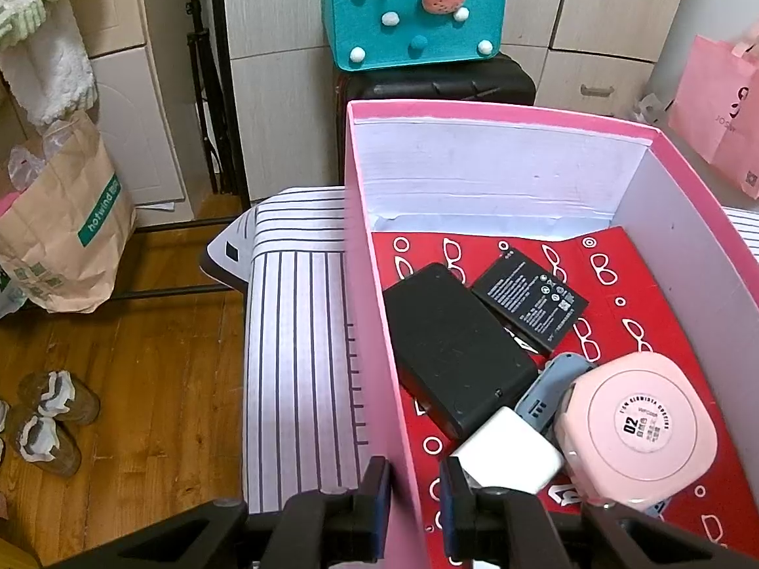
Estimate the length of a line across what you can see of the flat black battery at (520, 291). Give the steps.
True size ≈ 6.5 cm
Opposite edges: (489, 266), (569, 331)
Apparent size = sqrt((569 - 489)^2 + (331 - 266)^2) = 103 px
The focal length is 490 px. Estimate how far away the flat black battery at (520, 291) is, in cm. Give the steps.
Depth = focal length * true size / apparent size = 490 * 6.5 / 103 = 30.9 cm
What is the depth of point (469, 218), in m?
0.32
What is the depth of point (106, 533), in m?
0.80
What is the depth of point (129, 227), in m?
0.94
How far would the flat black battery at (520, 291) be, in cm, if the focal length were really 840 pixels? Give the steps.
Depth = focal length * true size / apparent size = 840 * 6.5 / 103 = 53.0 cm
